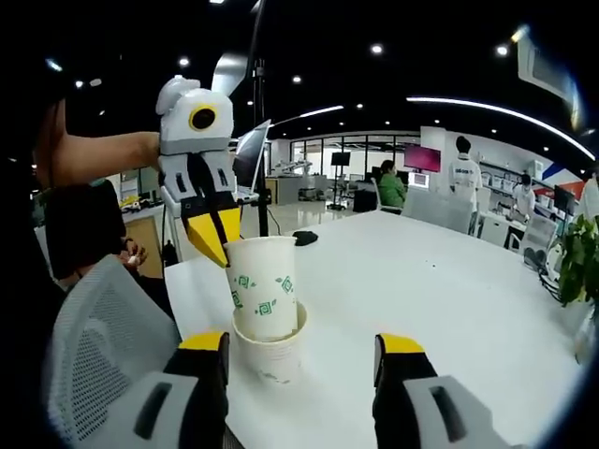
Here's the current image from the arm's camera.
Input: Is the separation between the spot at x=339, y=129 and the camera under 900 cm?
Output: Yep.
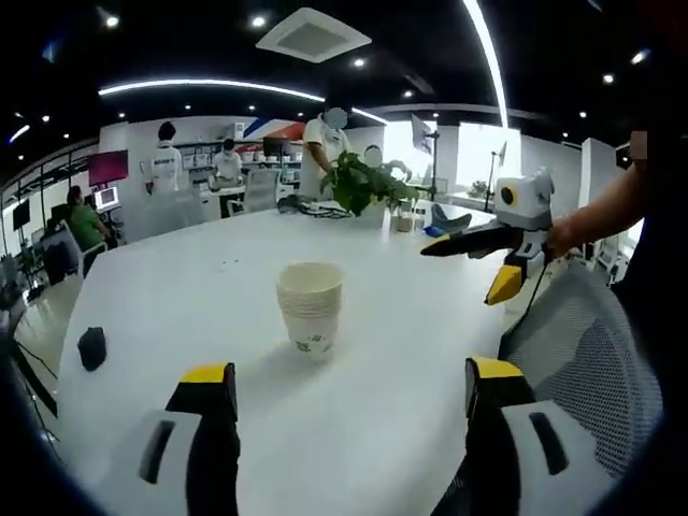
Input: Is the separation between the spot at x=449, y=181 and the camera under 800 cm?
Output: Yep.
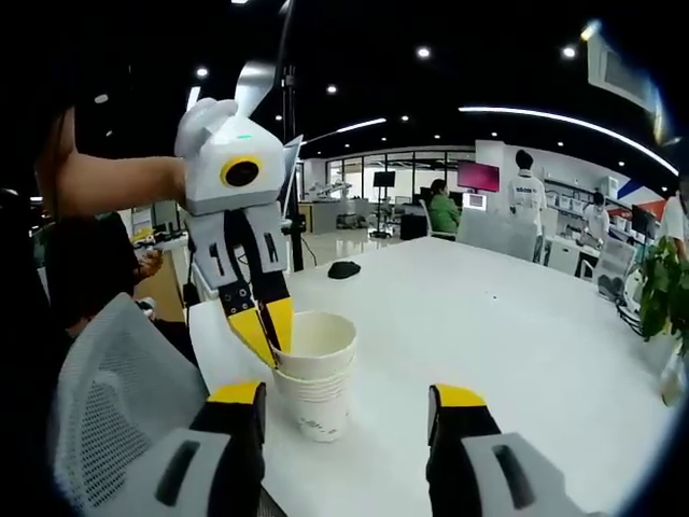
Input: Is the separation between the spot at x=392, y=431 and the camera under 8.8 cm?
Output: Nope.
